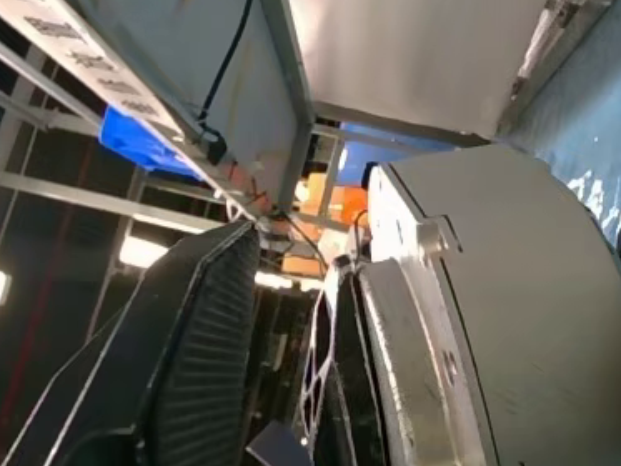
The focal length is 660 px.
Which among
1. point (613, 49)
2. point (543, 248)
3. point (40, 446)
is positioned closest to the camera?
point (40, 446)

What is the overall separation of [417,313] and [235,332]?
26 mm

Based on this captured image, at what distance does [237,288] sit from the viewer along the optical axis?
0.095 meters

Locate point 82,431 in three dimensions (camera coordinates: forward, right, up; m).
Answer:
(0.065, -0.021, -0.019)

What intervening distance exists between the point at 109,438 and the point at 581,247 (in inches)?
2.56

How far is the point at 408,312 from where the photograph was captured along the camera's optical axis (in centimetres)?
9.7

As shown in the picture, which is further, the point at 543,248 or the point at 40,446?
the point at 543,248

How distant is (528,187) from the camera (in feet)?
0.337

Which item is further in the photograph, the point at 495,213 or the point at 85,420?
the point at 495,213

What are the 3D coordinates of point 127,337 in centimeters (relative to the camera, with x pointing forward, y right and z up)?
(7.4, -2.0, -1.1)

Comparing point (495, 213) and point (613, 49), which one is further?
point (613, 49)

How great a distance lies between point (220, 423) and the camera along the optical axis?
0.083 meters

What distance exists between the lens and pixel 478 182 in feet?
0.341

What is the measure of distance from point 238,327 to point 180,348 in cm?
2.0

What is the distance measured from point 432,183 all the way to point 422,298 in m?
0.019

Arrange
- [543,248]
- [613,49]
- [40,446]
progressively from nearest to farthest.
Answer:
1. [40,446]
2. [543,248]
3. [613,49]

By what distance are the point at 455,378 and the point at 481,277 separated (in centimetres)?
1.4

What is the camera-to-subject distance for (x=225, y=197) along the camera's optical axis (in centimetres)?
83.0

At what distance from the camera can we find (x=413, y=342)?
3.72 inches

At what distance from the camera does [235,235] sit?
98 mm

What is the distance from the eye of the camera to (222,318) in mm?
87

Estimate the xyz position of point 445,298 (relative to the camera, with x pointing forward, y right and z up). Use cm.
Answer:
(8.6, 1.8, -0.9)

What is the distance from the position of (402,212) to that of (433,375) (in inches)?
0.99
